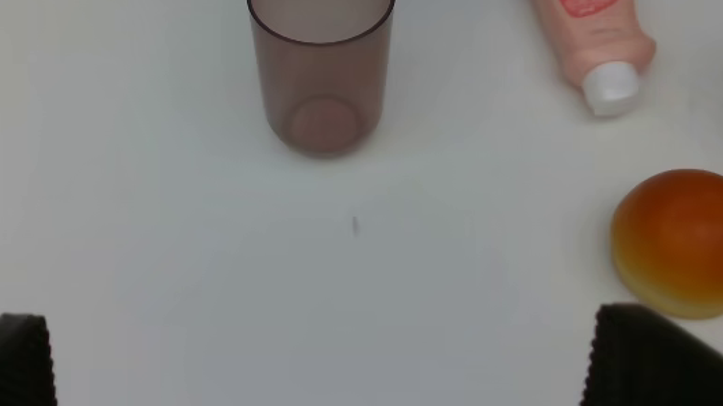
Estimate how far the tube at [589, 27] sits to the left or right of the gripper tips.
(a) 15.4 centimetres to the left
(b) 15.4 centimetres to the right
Answer:
(b) 15.4 centimetres to the right
How much further along its pointing direction must the tool tip go to reach the level of the tube at [589, 27]?
(a) 32.6 centimetres
(b) 21.4 centimetres
(c) 9.3 centimetres
(d) 14.1 centimetres
Answer:
(a) 32.6 centimetres
What is the Euclidean distance from the gripper fingertips to the cup at [319, 48]?
(a) 89.8 centimetres
(b) 12.6 centimetres
(c) 46.7 centimetres
(d) 24.3 centimetres
Answer:
(d) 24.3 centimetres
